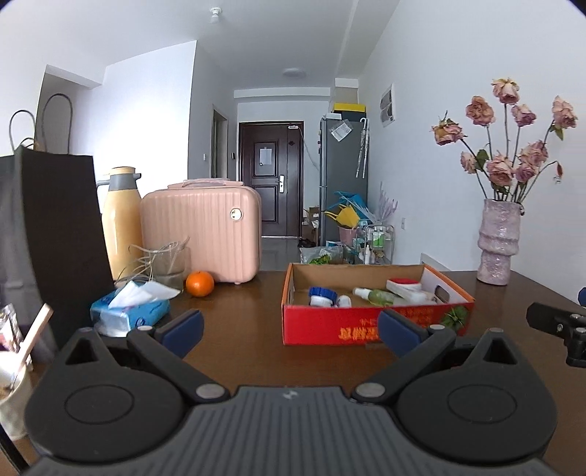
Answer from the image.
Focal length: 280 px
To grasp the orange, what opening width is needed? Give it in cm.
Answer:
about 6.5 cm
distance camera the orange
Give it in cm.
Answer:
about 57.9 cm
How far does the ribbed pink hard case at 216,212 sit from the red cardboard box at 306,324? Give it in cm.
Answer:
about 35.1 cm
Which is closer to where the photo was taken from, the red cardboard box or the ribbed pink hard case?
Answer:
the red cardboard box
